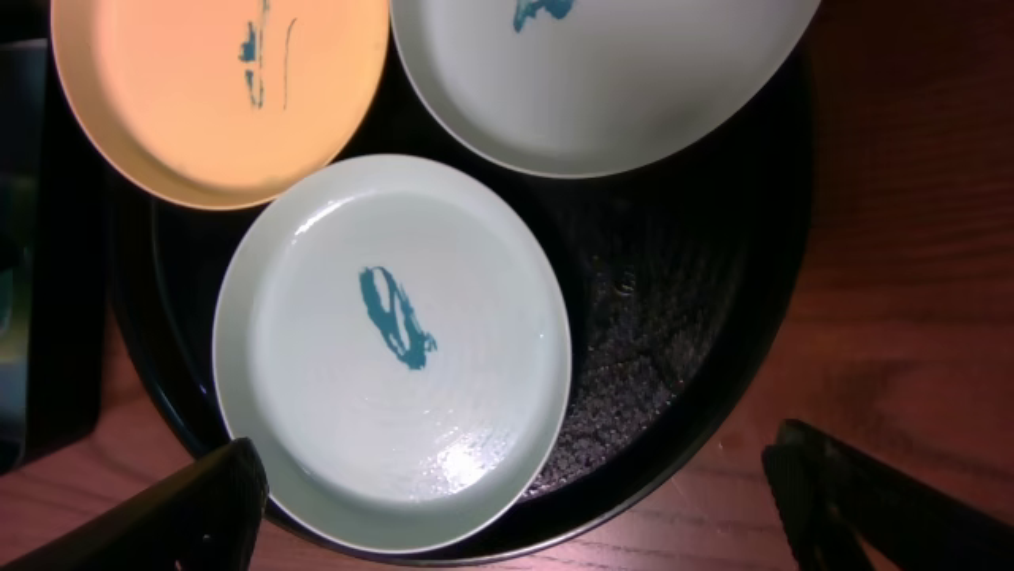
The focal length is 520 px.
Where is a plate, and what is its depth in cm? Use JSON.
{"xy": [392, 335], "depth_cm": 26.3}
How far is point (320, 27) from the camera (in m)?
0.281
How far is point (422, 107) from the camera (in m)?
0.270
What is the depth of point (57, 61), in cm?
28.4
